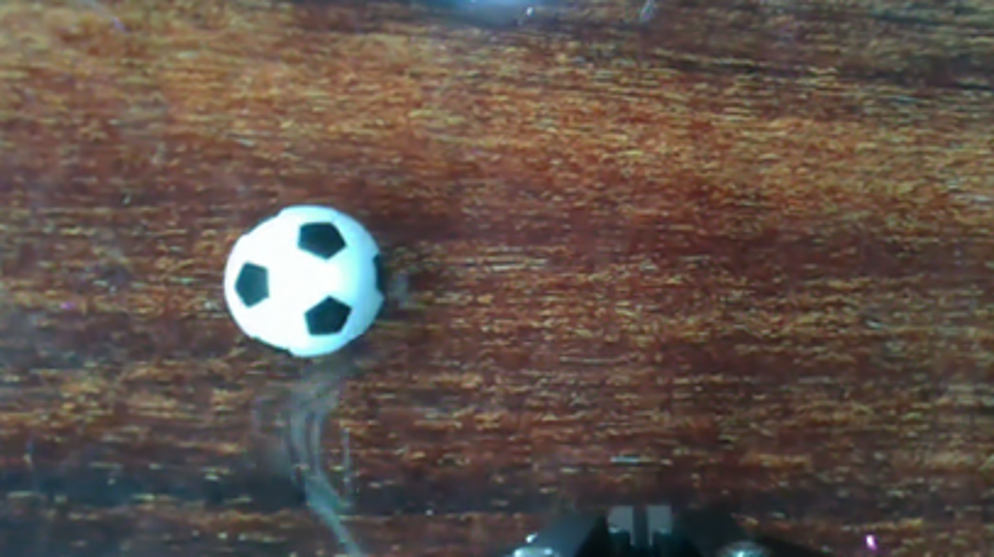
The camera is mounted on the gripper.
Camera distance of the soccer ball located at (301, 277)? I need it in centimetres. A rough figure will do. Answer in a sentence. In this image, the depth of the soccer ball located at (301, 277) is roughly 25 centimetres.
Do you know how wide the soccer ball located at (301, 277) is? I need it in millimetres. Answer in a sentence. The physical width of the soccer ball located at (301, 277) comes out to 33 millimetres.
